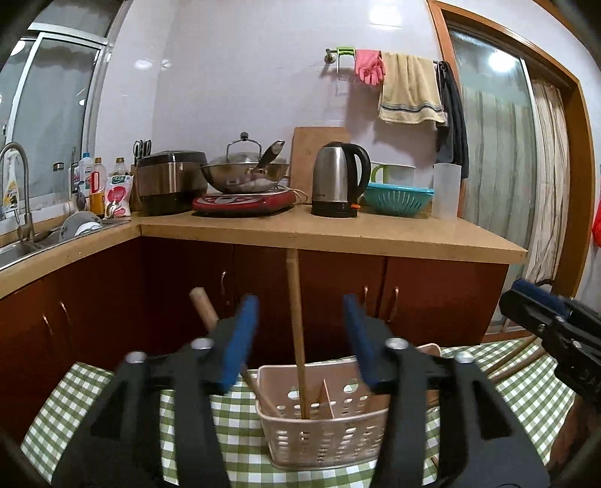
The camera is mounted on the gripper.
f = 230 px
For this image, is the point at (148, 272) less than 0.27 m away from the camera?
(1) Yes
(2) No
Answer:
2
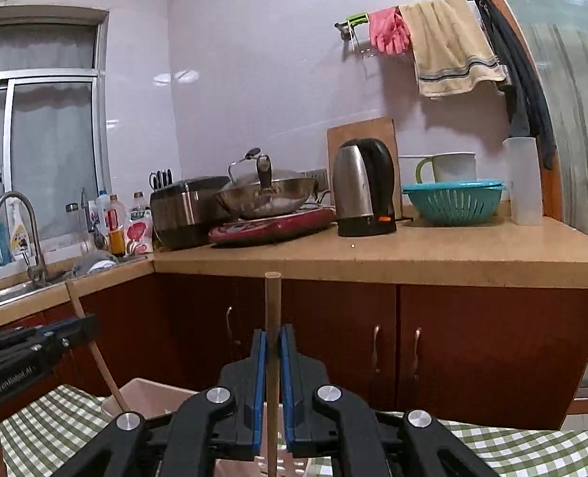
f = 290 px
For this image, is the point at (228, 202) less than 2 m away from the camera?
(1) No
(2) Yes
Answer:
2
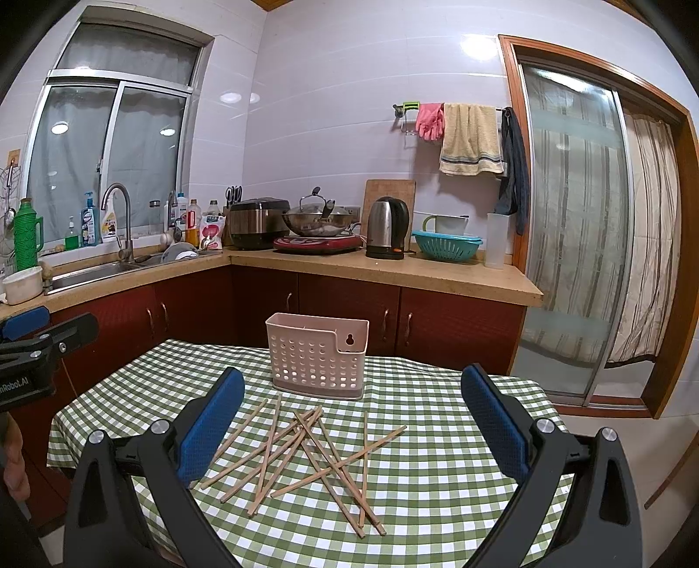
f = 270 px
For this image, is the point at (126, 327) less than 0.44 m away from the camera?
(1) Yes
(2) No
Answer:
2
